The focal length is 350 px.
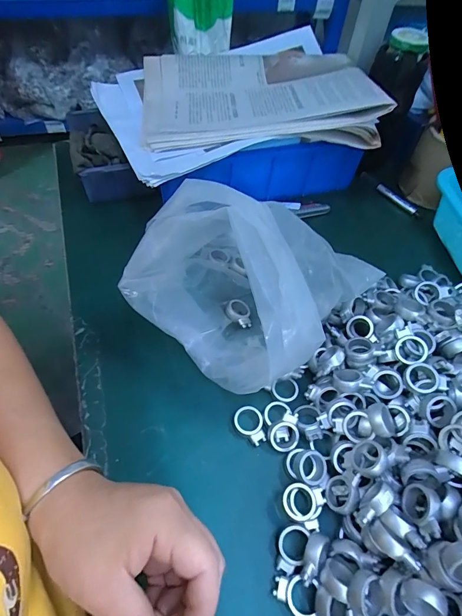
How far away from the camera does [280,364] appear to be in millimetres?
261

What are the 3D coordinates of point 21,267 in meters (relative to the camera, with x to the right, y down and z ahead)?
(-0.838, -0.164, 1.414)

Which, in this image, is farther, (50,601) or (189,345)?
(189,345)

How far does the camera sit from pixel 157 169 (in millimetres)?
363

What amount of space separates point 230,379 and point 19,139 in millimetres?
2352

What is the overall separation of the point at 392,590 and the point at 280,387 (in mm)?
165

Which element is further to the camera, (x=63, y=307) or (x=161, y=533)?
(x=63, y=307)

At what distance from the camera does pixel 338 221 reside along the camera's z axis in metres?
0.484

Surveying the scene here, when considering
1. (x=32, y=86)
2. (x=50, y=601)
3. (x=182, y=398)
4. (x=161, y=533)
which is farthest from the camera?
(x=32, y=86)

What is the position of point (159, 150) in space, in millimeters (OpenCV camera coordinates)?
(-77, -170, 383)

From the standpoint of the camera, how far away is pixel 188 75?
0.449 meters

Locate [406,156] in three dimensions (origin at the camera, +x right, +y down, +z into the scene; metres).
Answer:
(0.250, -0.216, 0.505)

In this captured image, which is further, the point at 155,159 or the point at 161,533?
the point at 155,159

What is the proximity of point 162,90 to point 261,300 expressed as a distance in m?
0.333

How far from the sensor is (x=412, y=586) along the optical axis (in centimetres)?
21.9

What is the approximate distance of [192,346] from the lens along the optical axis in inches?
13.10

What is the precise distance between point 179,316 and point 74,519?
0.585 feet

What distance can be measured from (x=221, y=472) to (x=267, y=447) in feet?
0.145

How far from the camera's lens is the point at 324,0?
1320 millimetres

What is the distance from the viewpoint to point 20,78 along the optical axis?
2013 millimetres

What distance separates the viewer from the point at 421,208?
1.600 feet

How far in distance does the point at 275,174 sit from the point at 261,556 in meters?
0.401

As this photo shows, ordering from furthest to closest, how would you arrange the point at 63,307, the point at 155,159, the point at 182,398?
the point at 63,307, the point at 155,159, the point at 182,398
